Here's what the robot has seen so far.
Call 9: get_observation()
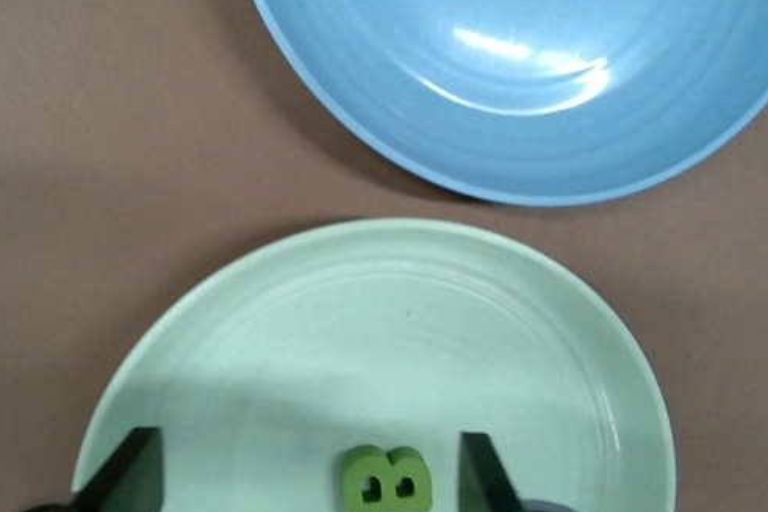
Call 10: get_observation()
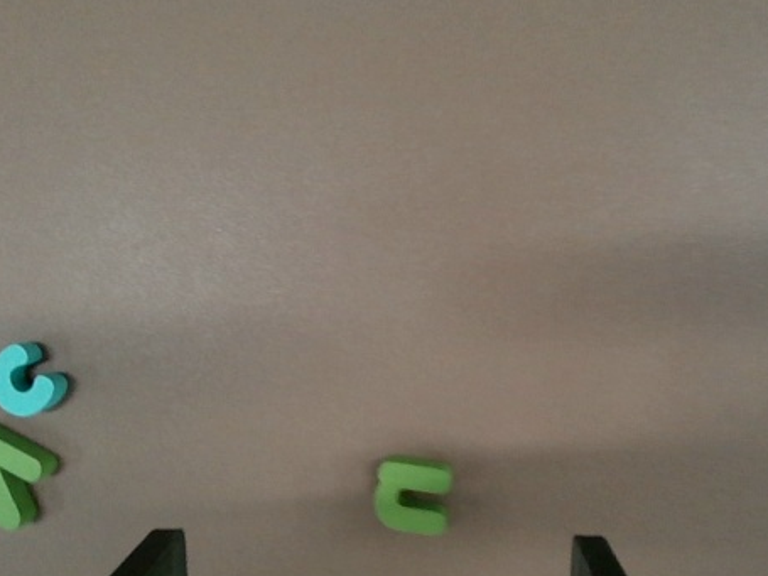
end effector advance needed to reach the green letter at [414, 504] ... 0.062 metres
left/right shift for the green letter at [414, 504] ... 0.008 metres right
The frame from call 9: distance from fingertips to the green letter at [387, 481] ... 0.049 metres
